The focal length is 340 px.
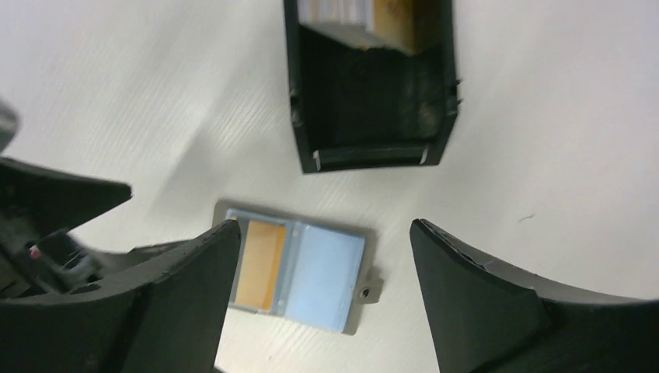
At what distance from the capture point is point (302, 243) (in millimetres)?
319

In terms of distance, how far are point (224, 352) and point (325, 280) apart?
0.440 feet

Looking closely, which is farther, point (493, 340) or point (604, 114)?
point (604, 114)

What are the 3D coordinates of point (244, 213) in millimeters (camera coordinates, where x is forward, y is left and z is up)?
(318, 79, -24)

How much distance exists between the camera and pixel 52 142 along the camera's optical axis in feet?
1.054

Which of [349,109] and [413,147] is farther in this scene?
[349,109]

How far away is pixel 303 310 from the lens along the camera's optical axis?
1.068 feet

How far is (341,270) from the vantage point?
319mm

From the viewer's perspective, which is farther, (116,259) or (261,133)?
(261,133)

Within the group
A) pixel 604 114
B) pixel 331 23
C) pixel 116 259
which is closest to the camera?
pixel 116 259

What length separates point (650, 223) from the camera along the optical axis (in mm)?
322

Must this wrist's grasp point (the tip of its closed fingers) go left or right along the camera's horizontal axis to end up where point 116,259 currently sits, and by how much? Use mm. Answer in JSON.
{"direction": "left", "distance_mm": 96}

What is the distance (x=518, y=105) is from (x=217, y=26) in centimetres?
28.8

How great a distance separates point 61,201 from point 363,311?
26.4 centimetres

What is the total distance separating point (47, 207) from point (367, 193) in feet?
0.783

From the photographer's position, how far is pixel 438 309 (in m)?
0.116

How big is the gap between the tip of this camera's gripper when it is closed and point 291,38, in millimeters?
150

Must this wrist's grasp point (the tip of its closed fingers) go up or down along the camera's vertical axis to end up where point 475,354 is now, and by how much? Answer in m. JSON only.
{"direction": "down", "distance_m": 0.027}

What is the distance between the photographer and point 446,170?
319 mm

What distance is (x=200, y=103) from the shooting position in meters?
0.315

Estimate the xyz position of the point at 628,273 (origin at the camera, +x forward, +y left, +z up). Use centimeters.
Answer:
(32.8, -29.6, -8.4)

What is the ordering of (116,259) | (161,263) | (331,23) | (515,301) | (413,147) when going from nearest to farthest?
(515,301)
(161,263)
(116,259)
(331,23)
(413,147)

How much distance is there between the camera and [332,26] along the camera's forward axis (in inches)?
9.73

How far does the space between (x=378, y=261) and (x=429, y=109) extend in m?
0.152

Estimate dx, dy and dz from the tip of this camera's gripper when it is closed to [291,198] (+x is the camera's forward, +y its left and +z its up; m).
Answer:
(0.175, 0.034, 0.006)

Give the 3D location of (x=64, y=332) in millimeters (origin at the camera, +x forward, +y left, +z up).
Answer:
(52, 42, -23)
